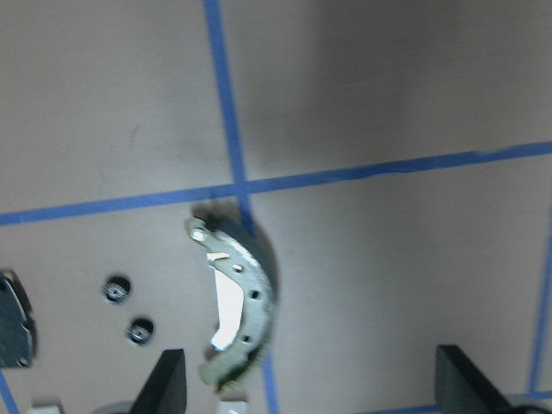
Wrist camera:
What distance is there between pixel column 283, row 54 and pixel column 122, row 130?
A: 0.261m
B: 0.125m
B: 0.125m

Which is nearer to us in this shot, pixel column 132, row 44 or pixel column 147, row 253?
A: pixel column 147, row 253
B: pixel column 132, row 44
B: pixel column 132, row 44

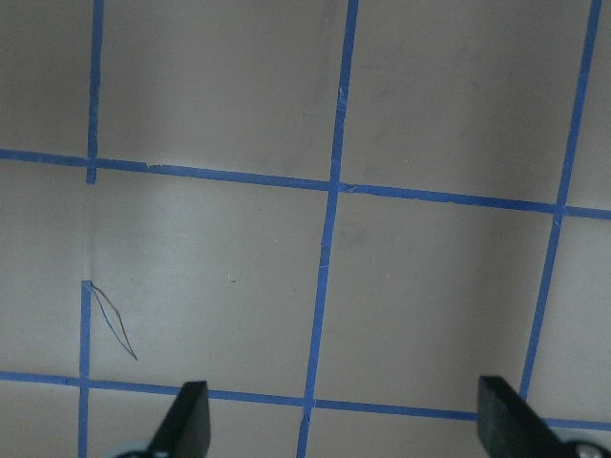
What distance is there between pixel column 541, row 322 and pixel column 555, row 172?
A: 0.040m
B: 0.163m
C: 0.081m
B: 0.163m

